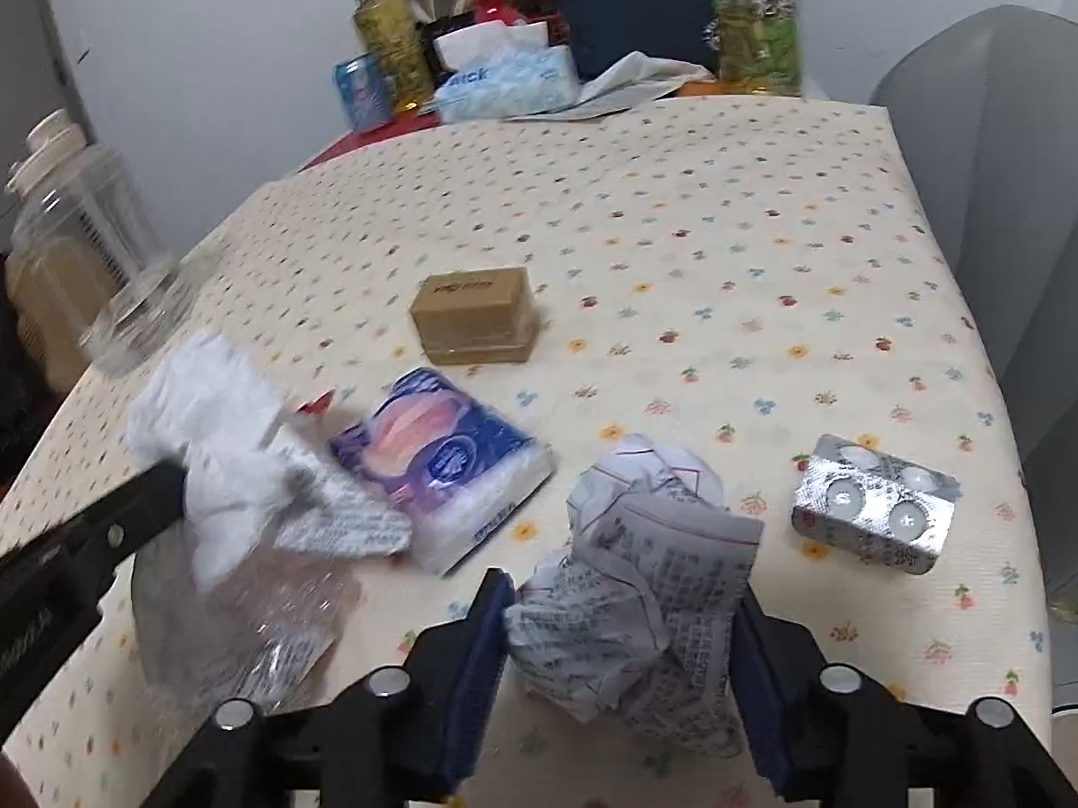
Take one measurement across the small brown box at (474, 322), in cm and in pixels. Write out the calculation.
Actual size ≈ 3.8 cm
Endpoints: (472, 271), (477, 362)
Size in the image = √((477 - 472)² + (362 - 271)²) = 91 px
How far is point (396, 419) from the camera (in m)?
0.183
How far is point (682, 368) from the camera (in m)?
0.207
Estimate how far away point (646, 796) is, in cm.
11.3
